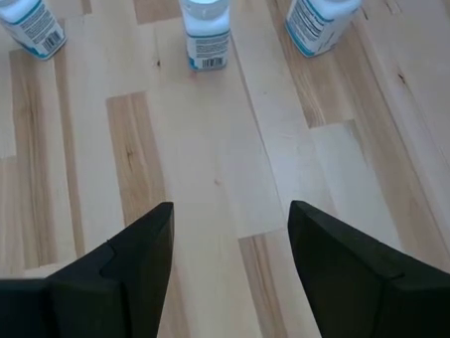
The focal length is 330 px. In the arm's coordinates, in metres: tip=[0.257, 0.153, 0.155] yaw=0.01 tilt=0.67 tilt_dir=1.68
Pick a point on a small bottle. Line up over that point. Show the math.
Small bottle: pixel (328, 0)
Where the gripper would land: (231, 244)
Error right in the image ~ 0.080 m
Error up in the image ~ 0.180 m
Image right, in the arm's axes = (cos(yaw), sin(yaw)) = (cos(0.01), sin(0.01)) = (1.000, 0.010)
Image up, in the arm's axes = (-sin(yaw), cos(yaw)) = (-0.010, 1.000)
Move = error right * image right + error up * image up = 0.080 * (1.000, 0.010) + 0.180 * (-0.010, 1.000) = (0.078, 0.181) m
New position = tip + move = (0.257, 0.153) + (0.078, 0.181) = (0.335, 0.334) m
Distance to move = sqrt(0.078**2 + 0.181**2) = 0.197 m
Already lined up (within 0.02 m)? 0.197 >= 0.02, so no
